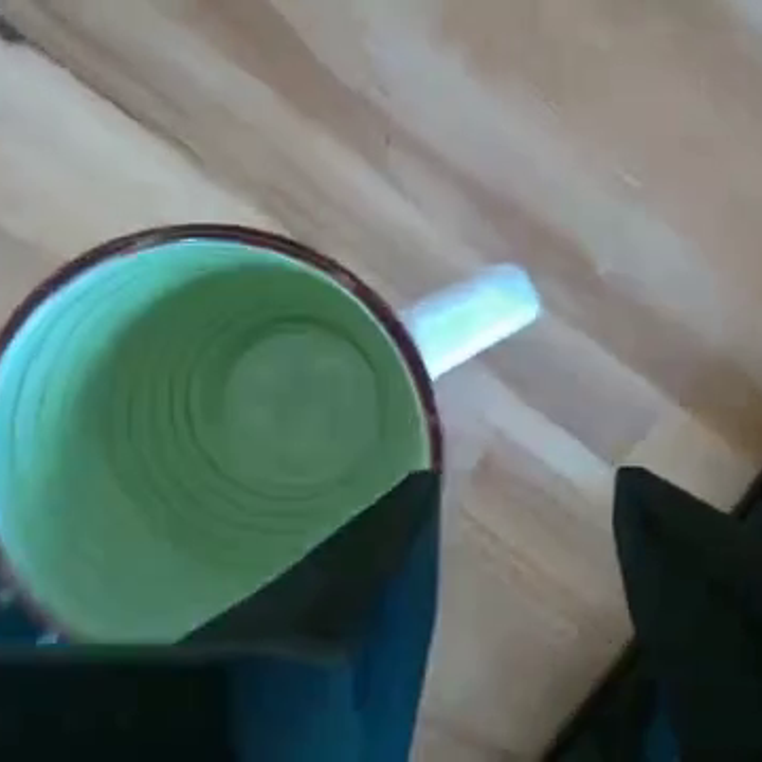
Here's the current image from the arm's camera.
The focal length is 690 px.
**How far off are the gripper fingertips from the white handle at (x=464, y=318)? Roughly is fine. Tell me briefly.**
From the end effector fingertips to the white handle at (x=464, y=318) it is 11 centimetres.

